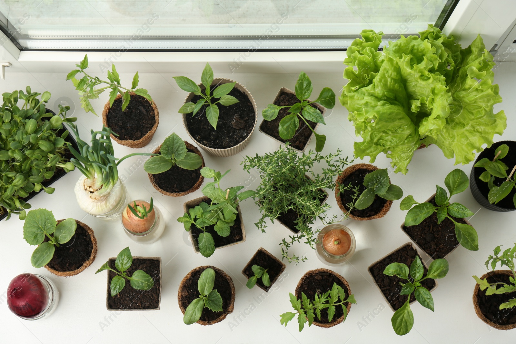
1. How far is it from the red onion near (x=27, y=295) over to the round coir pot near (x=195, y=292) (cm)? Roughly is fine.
24 centimeters
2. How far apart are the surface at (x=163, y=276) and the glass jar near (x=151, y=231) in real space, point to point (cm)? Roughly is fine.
8 centimeters
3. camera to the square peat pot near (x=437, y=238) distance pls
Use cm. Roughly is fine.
79 centimeters
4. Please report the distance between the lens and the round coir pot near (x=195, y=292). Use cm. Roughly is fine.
78 centimeters
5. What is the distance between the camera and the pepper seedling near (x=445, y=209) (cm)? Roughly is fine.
74 centimeters
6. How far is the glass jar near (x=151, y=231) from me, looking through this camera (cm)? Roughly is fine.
78 centimeters
